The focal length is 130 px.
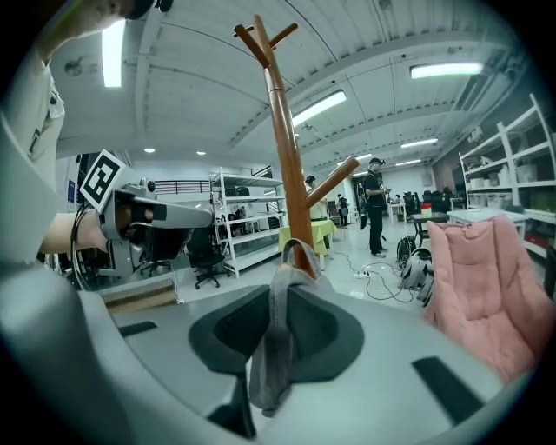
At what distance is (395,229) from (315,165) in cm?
347.0

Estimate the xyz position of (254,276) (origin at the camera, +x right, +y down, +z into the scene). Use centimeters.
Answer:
(-41.9, 98.5, 210.3)

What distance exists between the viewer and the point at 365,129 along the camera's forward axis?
2.30 meters

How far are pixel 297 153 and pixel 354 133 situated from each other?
342.5 cm

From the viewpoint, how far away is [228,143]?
9.070 feet

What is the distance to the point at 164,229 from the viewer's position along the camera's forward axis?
0.15 meters

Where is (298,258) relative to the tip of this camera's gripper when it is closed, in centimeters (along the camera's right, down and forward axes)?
(3.4, 0.3, 7.2)

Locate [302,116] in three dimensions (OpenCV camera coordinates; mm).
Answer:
(362, -1563, 1701)

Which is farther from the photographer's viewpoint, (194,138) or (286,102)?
(194,138)

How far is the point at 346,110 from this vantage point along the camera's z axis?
6.277ft

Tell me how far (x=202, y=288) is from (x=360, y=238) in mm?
3602

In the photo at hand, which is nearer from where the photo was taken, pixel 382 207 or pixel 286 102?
pixel 286 102

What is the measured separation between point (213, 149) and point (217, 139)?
1.395 feet

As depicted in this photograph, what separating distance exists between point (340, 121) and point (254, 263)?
11.585 ft

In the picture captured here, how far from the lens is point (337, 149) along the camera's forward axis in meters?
3.57

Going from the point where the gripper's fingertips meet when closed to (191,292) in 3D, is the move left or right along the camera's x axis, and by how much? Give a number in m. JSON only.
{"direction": "left", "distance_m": 1.377}

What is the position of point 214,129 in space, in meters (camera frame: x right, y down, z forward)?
(-1.255, -1.735, 2.122)

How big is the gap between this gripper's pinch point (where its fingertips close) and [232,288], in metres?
2.06

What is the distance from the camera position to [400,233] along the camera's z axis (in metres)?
2.62

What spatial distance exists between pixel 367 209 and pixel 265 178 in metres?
2.08

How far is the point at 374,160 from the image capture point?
1812mm

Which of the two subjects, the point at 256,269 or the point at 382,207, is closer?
the point at 382,207

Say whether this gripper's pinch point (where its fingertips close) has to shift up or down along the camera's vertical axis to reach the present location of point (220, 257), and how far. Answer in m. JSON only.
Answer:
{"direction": "down", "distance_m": 0.634}

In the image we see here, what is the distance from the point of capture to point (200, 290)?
5.801 feet

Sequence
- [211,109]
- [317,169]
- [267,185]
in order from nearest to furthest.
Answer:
[211,109] < [267,185] < [317,169]

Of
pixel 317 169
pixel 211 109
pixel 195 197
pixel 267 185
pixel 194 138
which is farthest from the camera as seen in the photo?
pixel 195 197

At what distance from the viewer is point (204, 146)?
2.62 m
